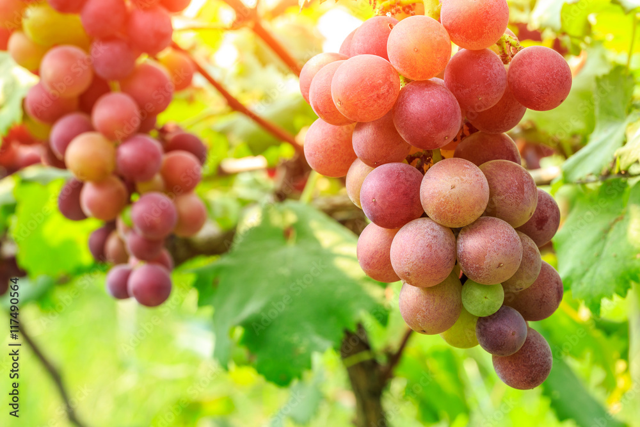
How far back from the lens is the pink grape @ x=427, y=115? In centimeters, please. 20.4 centimeters
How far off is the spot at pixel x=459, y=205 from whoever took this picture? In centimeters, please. 20.2 centimeters
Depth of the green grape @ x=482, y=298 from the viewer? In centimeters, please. 21.2 centimeters
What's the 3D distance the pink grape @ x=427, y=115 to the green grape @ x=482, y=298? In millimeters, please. 65 millimeters
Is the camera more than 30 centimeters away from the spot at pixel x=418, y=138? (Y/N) N
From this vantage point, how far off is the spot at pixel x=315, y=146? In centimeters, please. 23.6 centimeters
